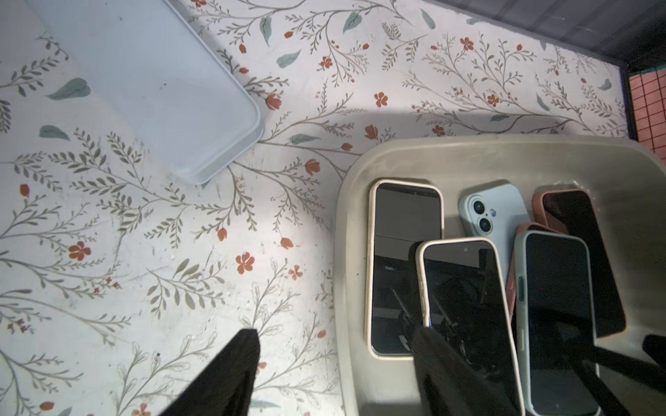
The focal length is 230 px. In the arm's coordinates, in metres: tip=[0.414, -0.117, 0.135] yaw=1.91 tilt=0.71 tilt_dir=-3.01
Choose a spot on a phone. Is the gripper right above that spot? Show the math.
Phone: pixel (406, 221)
Going straight down, the gripper lands at: (309, 298)
Offset right in the picture ≈ 0.088 m
Offset up in the picture ≈ 0.064 m
Picture right, in the arm's axes = (cos(yaw), sin(yaw)) = (cos(1.91), sin(1.91)) = (-0.333, 0.943)
Picture up, in the arm's axes = (-sin(yaw), cos(yaw)) = (-0.943, -0.333)
Move = offset right · picture right + offset up · picture up = 0.088 · (-0.333, 0.943) + 0.064 · (-0.943, -0.333) = (-0.090, 0.062) m
New position = tip + move = (0.414, -0.117) + (-0.090, 0.062) = (0.324, -0.055) m
Distance to move = √((-0.090)² + 0.062²) = 0.109 m
Lined up (within 0.02 m)? 0.109 ≥ 0.02, so no
